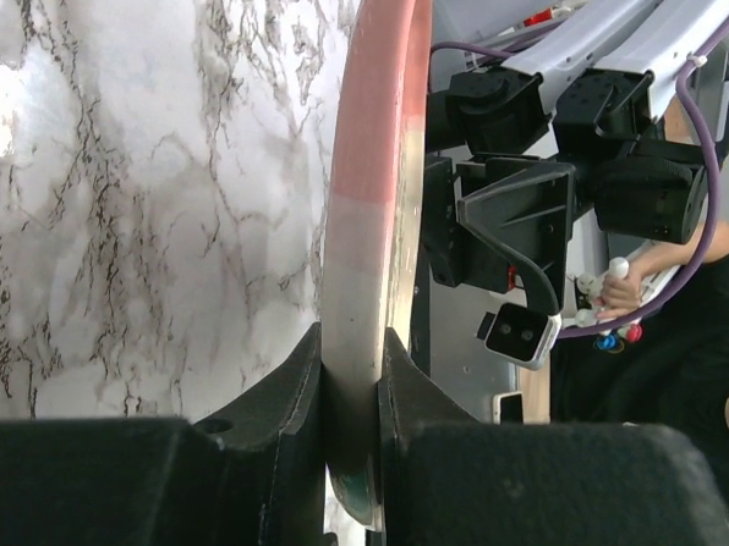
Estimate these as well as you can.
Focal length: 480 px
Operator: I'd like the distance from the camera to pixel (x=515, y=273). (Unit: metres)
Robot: I'd estimate 0.344 metres.
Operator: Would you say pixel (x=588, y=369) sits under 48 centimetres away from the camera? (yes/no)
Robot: no
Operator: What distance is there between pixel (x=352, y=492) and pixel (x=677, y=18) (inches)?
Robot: I get 19.7 inches.
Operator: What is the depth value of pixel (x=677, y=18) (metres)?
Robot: 0.417 metres, roughly.
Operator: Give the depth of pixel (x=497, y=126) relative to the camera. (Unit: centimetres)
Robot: Roughly 46.6 centimetres.
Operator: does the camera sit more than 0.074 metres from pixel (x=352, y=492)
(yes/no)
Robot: yes
